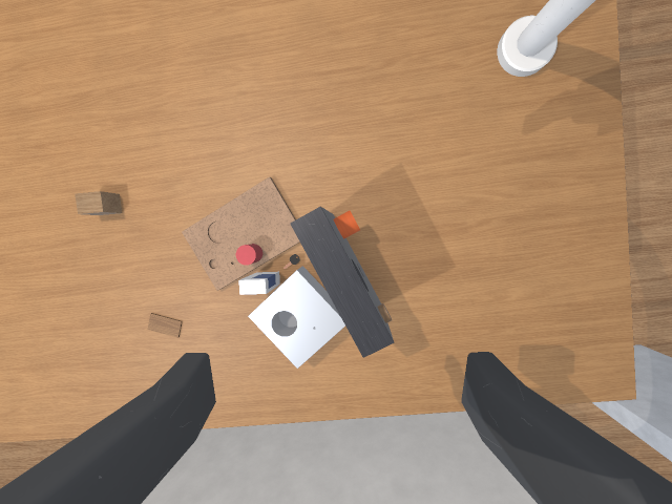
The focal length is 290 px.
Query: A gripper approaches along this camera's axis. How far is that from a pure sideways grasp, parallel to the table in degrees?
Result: 84
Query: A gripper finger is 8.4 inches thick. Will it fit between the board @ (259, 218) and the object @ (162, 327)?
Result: No
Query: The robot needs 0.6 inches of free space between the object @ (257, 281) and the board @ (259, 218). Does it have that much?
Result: No
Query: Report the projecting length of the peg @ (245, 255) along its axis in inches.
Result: 1.5
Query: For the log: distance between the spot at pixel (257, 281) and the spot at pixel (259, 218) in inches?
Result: 5.2
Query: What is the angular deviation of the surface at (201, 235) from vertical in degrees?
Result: 90
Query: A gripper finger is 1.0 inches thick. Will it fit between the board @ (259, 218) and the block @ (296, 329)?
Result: Yes
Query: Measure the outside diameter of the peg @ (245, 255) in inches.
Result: 1.4
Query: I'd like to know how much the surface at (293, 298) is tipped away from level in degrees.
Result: 0
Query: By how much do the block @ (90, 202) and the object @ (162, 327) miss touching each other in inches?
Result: 8.3
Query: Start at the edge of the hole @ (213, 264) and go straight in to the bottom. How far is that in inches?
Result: 0.3
